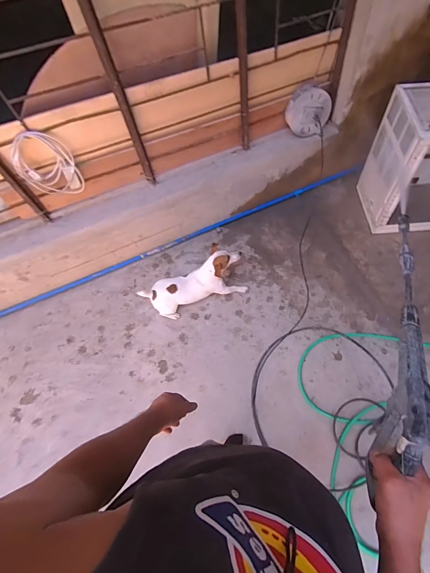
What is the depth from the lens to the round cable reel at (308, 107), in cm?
164.3
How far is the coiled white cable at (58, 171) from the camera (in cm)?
132.0
